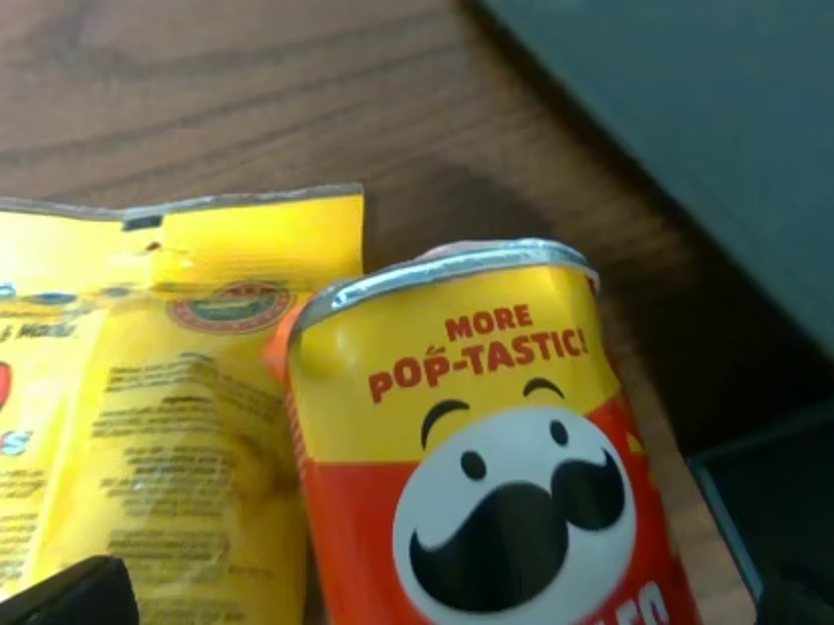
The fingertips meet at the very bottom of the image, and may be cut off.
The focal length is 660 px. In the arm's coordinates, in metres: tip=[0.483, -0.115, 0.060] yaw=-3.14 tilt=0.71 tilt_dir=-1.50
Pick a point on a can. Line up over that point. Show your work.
Can: pixel (512, 611)
Where the gripper would land: (434, 593)
Error right in the picture ≈ 0.011 m
Error up in the picture ≈ -0.002 m
Picture right, in the arm's axes = (cos(yaw), sin(yaw)) = (cos(-3.14), sin(-3.14)) = (-1.000, -0.002)
Picture up, in the arm's axes = (-sin(yaw), cos(yaw)) = (0.002, -1.000)
Move = error right · picture right + error up · picture up = 0.011 · (-1.000, -0.002) + (-0.002) · (0.002, -1.000) = (-0.011, 0.002) m
Target = tip + move = (0.483, -0.115) + (-0.011, 0.002) = (0.472, -0.113) m
Length of the move = √((-0.011)² + 0.002²) = 0.011 m
Lined up already (within 0.02 m)? 0.011 < 0.02, so yes
